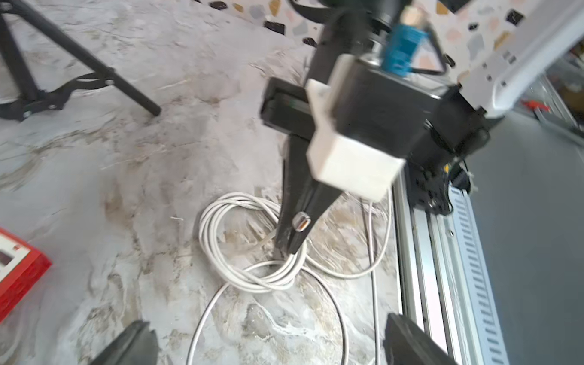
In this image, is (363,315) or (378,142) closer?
(378,142)

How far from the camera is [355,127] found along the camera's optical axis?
10.9cm

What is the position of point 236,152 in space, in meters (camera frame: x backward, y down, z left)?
(-0.444, -0.044, 0.088)

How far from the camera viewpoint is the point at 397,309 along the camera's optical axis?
39.7 cm

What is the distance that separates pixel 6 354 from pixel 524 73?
622 mm

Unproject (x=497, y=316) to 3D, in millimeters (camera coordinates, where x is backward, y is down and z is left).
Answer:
(-440, 175, -287)

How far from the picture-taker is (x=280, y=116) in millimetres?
183

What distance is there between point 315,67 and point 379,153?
0.114m

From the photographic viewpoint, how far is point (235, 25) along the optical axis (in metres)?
0.630

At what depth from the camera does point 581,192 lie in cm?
68.7

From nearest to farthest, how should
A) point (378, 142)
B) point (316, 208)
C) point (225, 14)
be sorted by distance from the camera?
point (378, 142), point (316, 208), point (225, 14)

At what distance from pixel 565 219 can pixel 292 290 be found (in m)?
0.596

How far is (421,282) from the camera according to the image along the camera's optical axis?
0.430 metres

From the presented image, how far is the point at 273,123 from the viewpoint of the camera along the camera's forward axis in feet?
0.604

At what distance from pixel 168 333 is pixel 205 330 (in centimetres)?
3.8

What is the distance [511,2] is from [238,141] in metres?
0.670

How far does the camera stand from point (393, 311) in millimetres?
393

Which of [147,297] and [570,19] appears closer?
[147,297]

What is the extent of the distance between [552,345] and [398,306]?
23.9 centimetres

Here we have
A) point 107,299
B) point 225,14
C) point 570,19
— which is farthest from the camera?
point 225,14

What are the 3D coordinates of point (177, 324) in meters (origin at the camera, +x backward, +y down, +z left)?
(-0.304, 0.140, 0.123)

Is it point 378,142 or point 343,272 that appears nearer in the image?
point 378,142

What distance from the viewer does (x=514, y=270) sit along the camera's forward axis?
0.499m
